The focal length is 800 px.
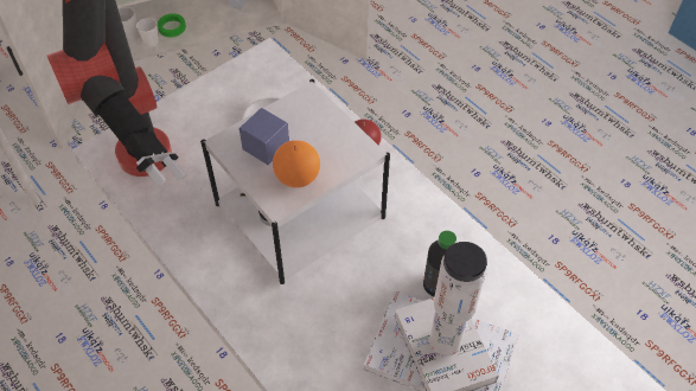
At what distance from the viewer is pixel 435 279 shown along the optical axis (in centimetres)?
141.5

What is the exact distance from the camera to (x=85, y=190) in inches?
104.59

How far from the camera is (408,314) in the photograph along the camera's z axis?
138.6cm

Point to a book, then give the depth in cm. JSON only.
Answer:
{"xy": [439, 367], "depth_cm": 132.7}

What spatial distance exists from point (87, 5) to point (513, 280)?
88.4 centimetres

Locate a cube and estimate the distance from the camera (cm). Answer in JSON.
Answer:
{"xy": [263, 135], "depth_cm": 135.8}

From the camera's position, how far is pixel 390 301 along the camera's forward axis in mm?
1436

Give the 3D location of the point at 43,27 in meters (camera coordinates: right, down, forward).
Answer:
(-0.981, -0.541, 2.548)

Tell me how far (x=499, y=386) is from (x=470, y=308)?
228 mm

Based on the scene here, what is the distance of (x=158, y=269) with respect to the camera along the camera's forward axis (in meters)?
2.475

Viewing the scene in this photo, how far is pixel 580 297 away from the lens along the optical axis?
7.943 feet

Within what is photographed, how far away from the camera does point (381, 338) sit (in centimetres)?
139.3

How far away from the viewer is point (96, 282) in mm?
2446

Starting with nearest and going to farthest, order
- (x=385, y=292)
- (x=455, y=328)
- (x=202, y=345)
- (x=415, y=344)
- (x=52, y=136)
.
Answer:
(x=455, y=328), (x=415, y=344), (x=385, y=292), (x=202, y=345), (x=52, y=136)

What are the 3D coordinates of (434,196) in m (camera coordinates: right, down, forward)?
(0.173, 0.001, 1.601)

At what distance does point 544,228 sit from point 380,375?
52.85 inches

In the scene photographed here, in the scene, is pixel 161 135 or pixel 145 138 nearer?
pixel 145 138

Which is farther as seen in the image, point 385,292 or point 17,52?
point 17,52

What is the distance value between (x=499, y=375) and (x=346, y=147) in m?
0.474

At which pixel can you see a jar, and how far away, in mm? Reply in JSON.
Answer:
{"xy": [460, 282], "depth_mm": 1126}
